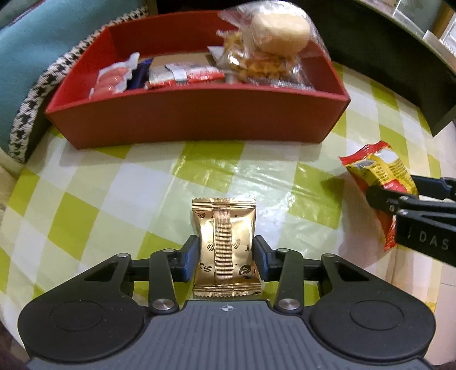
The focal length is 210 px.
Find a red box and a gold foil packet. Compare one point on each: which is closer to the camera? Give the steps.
Red box: at (203, 111), depth ≈ 16.6 cm
Gold foil packet: at (227, 271), depth ≈ 14.0 cm
Comparison: 14.0 < 16.6
Closer to the camera: gold foil packet
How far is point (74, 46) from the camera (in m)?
0.17
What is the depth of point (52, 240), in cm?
16.1
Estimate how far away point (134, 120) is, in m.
0.17
